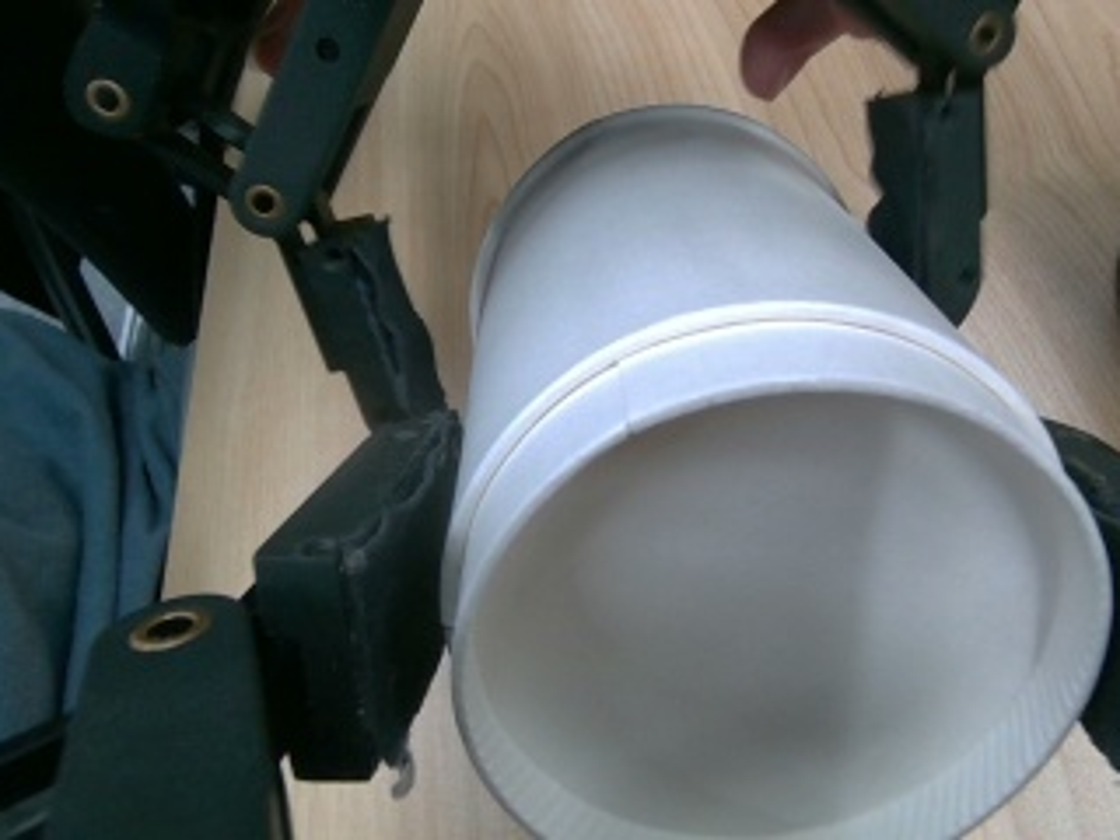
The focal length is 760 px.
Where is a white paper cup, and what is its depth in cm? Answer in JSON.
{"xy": [778, 575], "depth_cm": 6.9}
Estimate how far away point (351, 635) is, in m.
0.07
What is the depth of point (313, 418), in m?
0.26
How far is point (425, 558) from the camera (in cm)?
7.6
